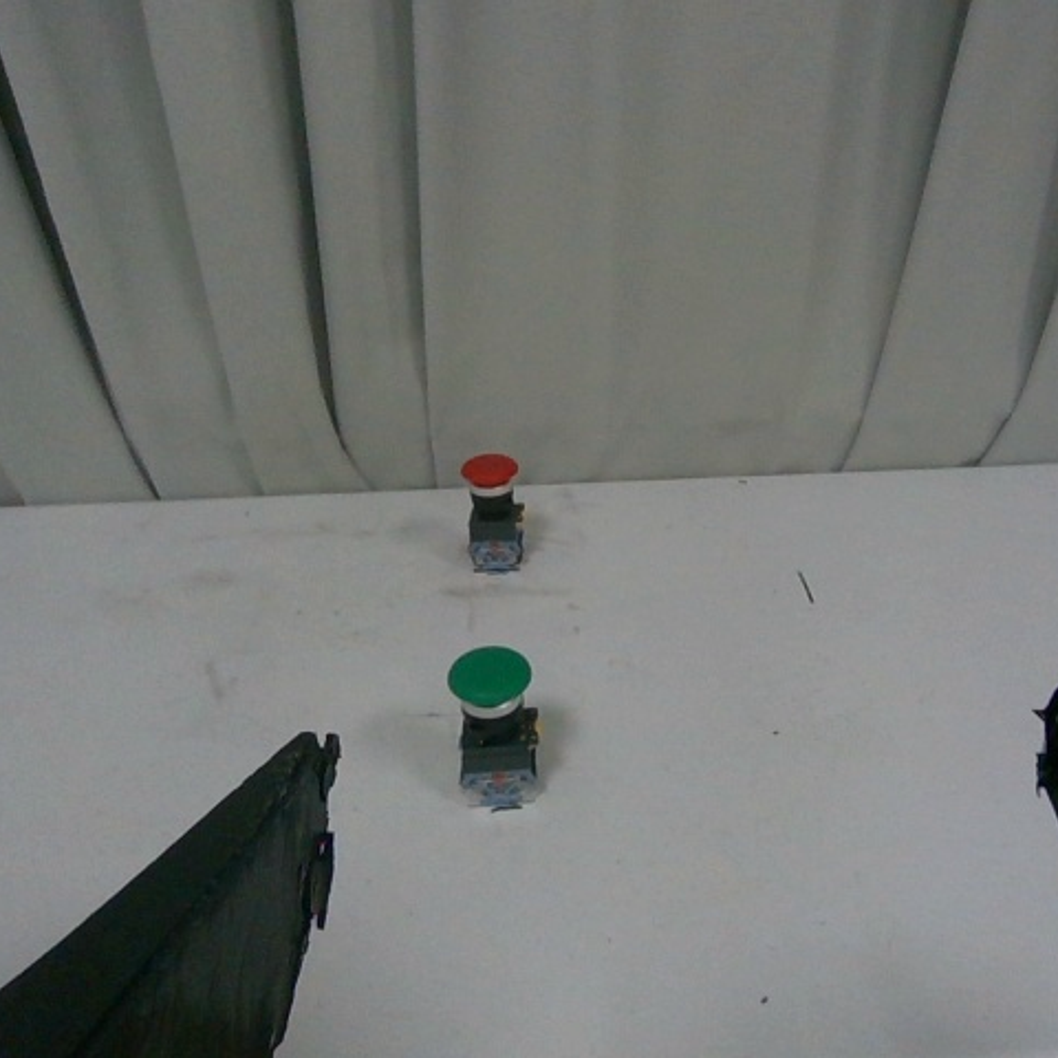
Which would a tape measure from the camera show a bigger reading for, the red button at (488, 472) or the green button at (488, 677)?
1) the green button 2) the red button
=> 2
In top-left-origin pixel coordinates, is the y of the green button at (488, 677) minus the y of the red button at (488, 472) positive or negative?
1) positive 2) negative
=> 1
